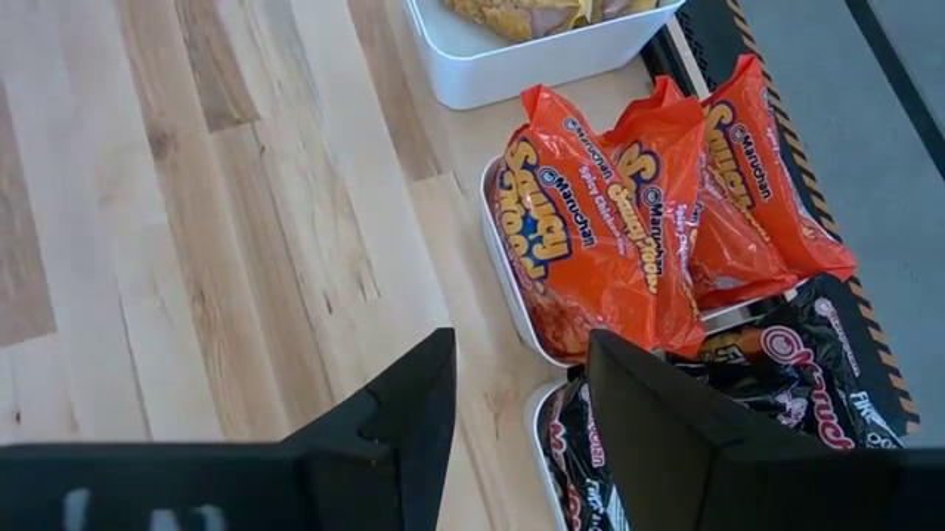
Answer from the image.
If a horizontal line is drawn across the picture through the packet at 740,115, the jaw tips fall below it.
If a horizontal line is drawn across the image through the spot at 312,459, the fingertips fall above it.
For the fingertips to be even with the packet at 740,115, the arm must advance 20.7cm.
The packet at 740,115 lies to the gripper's right.
